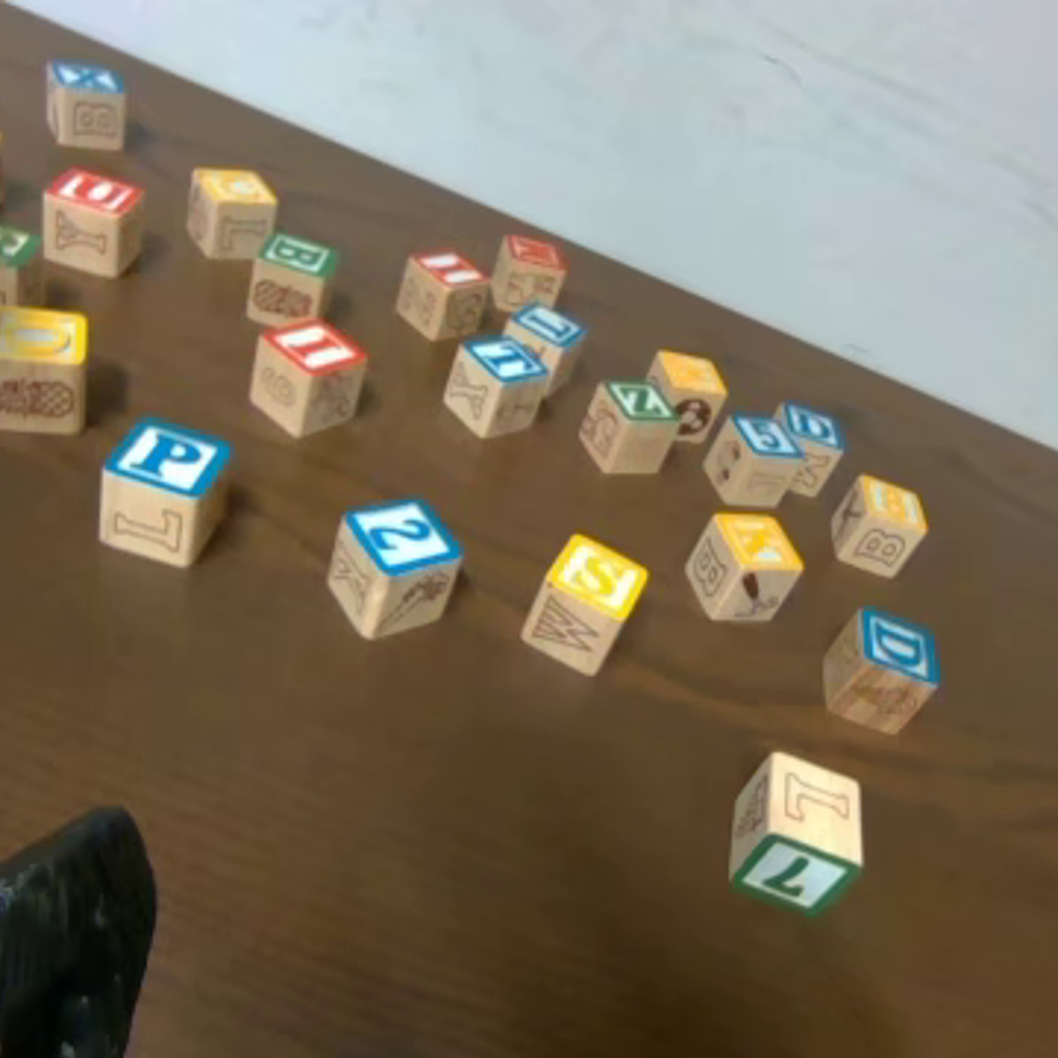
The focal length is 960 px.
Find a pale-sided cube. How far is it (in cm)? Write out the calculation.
Pixel: (398, 548)
Endpoints: (329, 584), (459, 548)
Span in pixels = sqrt((459 - 329)^2 + (584 - 548)^2) = 135 px
Real span ≈ 4.5 cm
Distance from the camera = focal length * real span / span in pixels = 960 * 4.5 / 135 = 32.0 cm
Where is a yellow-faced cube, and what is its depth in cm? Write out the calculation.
Pixel: (595, 583)
Endpoints: (556, 659), (610, 552)
Span in pixels = sqrt((610 - 556)^2 + (659 - 552)^2) = 120 px
Real span ≈ 4.1 cm
Distance from the camera = focal length * real span / span in pixels = 960 * 4.1 / 120 = 32.8 cm
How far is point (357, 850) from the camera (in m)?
0.253
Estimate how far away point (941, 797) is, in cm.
34.6
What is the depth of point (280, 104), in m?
0.589
